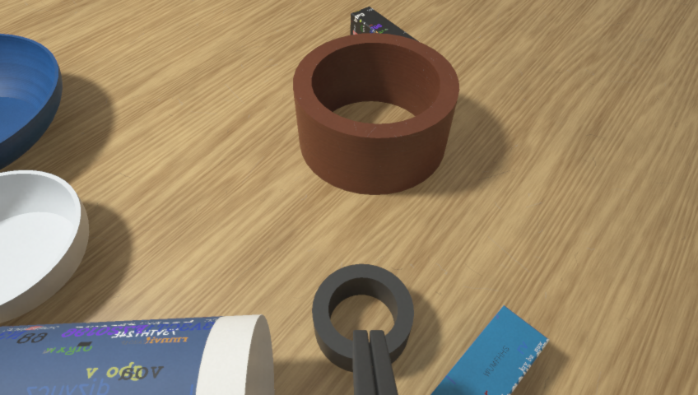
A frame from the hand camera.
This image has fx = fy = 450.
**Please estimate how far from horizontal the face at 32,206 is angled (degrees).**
50

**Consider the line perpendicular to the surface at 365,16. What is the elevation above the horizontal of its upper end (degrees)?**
89

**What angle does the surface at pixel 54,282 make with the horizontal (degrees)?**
79

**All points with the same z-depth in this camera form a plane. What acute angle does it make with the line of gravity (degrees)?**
52

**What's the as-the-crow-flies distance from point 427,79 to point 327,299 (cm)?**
15.6

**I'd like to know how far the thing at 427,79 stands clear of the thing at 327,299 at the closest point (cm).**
5.9

